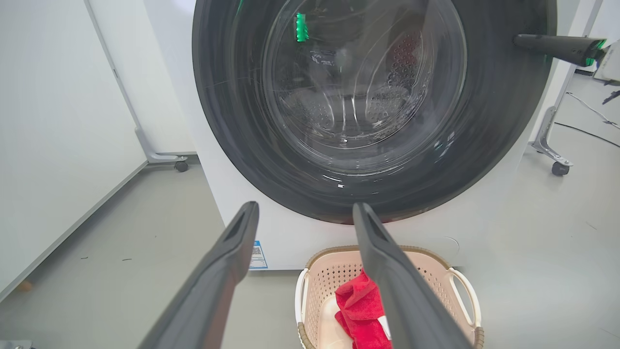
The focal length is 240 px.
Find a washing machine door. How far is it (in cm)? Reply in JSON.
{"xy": [233, 97], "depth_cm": 34.5}
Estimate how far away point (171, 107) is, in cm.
103.9
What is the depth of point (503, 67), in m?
0.29
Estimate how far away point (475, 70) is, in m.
0.30
